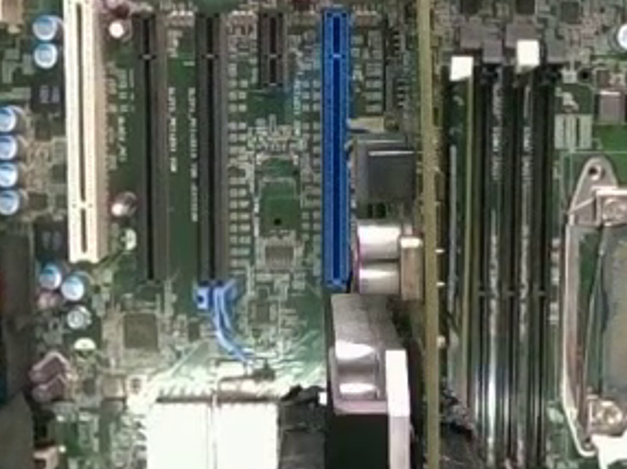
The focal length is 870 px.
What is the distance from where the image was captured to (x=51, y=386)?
29.6cm

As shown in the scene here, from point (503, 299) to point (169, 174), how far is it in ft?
0.392

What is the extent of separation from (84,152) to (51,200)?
23 millimetres

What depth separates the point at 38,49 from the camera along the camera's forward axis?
279 millimetres

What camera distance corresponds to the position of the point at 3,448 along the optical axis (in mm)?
261

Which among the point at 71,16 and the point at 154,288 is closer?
the point at 71,16

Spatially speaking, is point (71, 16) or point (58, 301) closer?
point (71, 16)

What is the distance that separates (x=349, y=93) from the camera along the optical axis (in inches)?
11.14

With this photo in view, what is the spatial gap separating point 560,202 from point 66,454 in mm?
190

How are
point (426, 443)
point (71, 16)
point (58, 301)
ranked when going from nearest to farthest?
point (426, 443) → point (71, 16) → point (58, 301)

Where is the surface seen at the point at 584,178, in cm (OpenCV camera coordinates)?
(9.1, -1.9, 28.7)

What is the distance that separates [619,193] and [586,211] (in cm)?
1.2

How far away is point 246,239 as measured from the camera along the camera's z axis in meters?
0.293

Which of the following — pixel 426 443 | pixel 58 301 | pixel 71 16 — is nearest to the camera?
pixel 426 443

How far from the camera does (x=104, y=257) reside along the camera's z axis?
0.292m

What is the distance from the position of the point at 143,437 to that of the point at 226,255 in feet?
0.230

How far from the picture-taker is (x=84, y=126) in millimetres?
278

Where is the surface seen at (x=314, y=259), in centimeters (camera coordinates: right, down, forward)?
(0.1, 0.8, 29.3)

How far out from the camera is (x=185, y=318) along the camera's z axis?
0.297 m

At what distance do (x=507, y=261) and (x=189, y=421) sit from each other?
12.0 centimetres

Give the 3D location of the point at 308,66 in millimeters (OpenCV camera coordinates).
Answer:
(-2, -56, 283)

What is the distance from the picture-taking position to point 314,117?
0.939 ft
